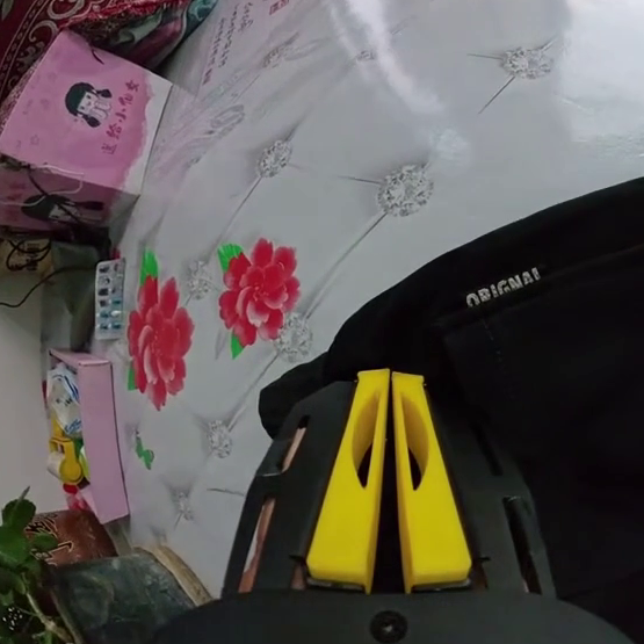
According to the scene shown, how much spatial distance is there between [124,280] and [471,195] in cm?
35.6

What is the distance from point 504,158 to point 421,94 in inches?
2.69

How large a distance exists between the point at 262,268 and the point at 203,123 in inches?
7.51

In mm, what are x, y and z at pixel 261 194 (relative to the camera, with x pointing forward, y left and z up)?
(224, 44, 89)

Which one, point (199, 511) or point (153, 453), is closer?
point (199, 511)

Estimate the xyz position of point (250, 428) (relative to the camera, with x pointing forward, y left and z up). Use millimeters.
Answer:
(214, 51, -70)

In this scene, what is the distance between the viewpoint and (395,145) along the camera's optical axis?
171 mm

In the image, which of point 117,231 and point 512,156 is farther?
point 117,231

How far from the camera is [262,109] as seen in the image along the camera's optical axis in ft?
0.78

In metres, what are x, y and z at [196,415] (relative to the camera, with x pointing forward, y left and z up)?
(0.249, 0.103, -0.071)

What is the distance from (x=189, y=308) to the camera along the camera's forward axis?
0.26 metres

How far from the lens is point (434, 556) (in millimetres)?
53

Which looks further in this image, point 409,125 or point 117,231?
point 117,231

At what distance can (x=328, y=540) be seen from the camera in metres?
0.06

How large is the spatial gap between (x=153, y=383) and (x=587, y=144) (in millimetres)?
366

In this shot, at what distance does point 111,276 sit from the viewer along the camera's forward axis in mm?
353

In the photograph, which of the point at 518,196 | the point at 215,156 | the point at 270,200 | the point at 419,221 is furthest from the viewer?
the point at 215,156

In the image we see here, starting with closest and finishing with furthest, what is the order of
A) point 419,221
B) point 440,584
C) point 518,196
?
point 440,584, point 518,196, point 419,221

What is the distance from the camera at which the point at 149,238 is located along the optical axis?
0.31 metres

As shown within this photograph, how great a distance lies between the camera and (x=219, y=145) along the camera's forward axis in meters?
0.26

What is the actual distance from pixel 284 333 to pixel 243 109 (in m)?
0.20

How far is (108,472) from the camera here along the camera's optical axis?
1.107 feet

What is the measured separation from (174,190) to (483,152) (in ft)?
0.89
